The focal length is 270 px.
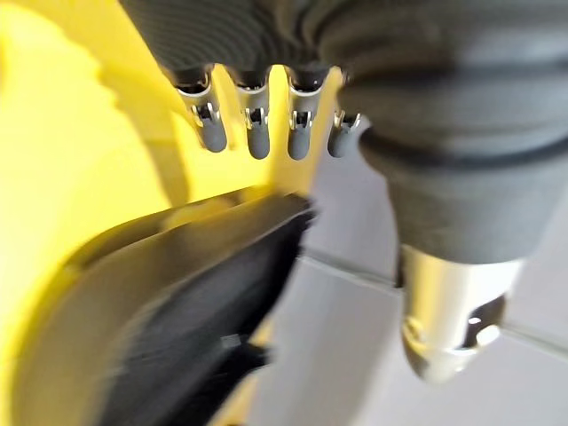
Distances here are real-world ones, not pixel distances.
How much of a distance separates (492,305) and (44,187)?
163 millimetres

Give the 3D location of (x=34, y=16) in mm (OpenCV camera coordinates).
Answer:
(-101, -80, 103)

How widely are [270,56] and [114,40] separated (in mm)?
102

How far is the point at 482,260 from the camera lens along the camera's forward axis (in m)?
0.071

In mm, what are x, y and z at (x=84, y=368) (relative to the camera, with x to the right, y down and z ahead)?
(-70, 50, 90)

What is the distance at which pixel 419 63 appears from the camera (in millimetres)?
50

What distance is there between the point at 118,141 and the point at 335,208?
22.76 inches

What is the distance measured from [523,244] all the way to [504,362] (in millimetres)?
775

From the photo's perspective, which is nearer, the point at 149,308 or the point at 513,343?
the point at 149,308

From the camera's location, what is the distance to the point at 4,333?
0.348ft

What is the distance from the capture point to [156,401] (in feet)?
0.567

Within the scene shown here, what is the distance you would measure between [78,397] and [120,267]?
0.045m

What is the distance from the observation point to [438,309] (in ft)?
0.332

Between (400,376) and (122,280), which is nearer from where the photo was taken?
(122,280)

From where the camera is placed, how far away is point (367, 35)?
5.3cm

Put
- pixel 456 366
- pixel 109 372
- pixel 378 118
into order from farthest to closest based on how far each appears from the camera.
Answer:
pixel 456 366 > pixel 109 372 > pixel 378 118

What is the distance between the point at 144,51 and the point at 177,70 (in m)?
0.075

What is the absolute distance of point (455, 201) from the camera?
0.064m

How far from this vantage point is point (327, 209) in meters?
0.665

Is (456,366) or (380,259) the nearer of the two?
(456,366)

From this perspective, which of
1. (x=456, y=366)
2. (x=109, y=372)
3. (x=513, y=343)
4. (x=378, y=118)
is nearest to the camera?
(x=378, y=118)

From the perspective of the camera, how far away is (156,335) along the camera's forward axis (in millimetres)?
148

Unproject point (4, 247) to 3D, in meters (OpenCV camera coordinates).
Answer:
(-0.134, 0.013, 0.124)
